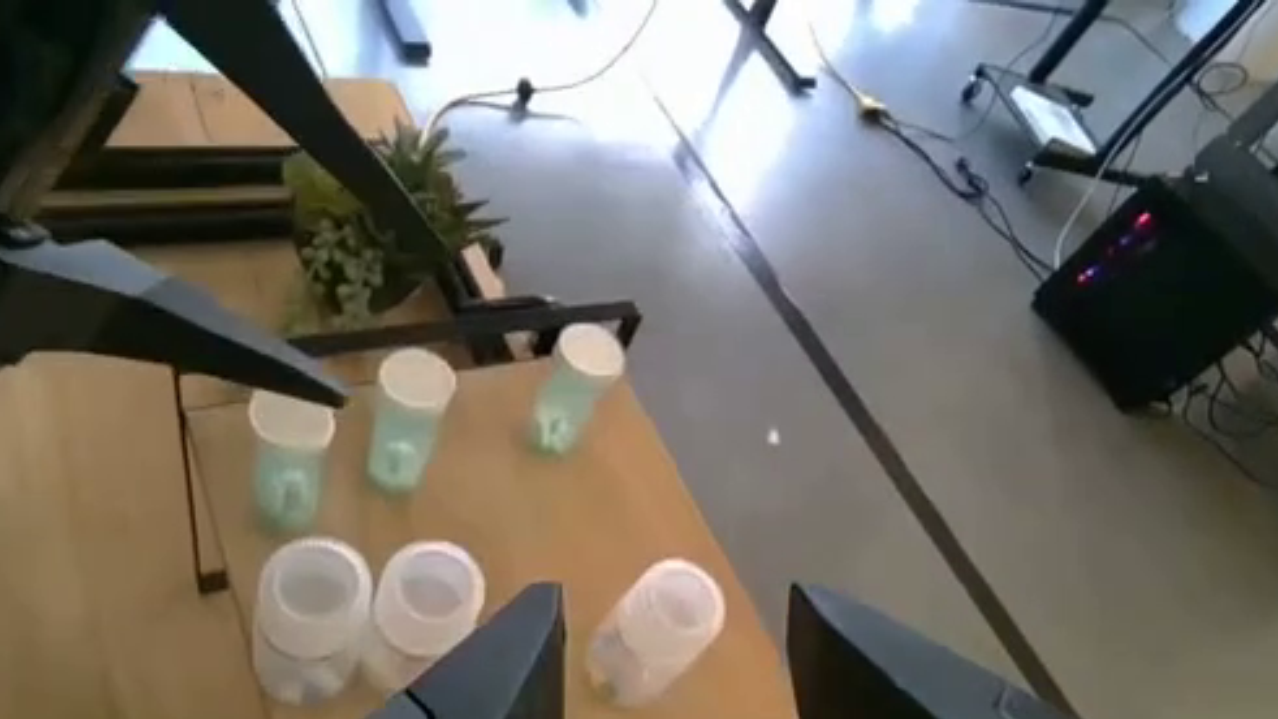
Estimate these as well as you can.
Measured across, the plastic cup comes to 0.025 m.
